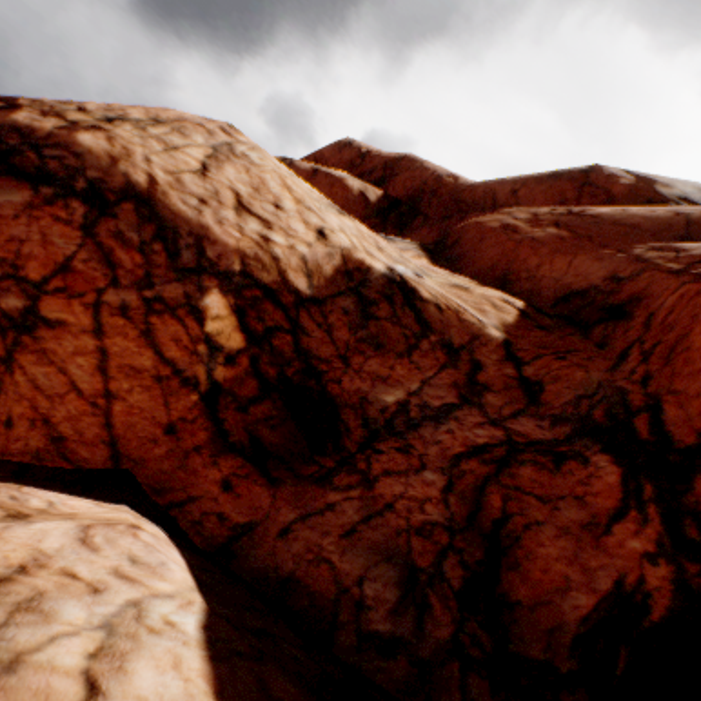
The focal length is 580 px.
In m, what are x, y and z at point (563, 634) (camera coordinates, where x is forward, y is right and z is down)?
(7.52, 2.93, 3.90)

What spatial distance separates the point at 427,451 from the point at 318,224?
441cm

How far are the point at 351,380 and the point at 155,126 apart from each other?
5.70 meters

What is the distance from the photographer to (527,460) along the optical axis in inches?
344

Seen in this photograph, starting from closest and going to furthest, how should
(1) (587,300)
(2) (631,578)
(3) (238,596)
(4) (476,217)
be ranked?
1. (3) (238,596)
2. (2) (631,578)
3. (1) (587,300)
4. (4) (476,217)

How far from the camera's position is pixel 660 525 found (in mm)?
7718

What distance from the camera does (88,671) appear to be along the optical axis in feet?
13.6

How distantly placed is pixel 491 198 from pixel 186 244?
48.2ft

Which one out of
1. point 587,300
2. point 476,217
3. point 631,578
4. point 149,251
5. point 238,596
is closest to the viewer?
point 238,596

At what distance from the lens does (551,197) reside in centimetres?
1993

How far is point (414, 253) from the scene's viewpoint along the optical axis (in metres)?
15.6

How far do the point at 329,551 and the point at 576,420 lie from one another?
14.1ft

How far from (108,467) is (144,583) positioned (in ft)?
10.9

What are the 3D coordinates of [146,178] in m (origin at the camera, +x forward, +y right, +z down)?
(9.24, -3.10, -2.54)

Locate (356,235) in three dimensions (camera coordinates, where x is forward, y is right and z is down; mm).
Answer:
(11210, 117, -2070)

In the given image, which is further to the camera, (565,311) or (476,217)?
(476,217)

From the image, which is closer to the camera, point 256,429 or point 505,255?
point 256,429

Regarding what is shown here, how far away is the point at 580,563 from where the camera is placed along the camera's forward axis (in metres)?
7.83

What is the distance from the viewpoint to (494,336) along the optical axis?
395 inches

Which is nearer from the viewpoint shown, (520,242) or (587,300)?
(587,300)

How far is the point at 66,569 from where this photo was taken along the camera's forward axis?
5224mm

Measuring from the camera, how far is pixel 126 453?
8.31 m

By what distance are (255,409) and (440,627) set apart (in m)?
4.19
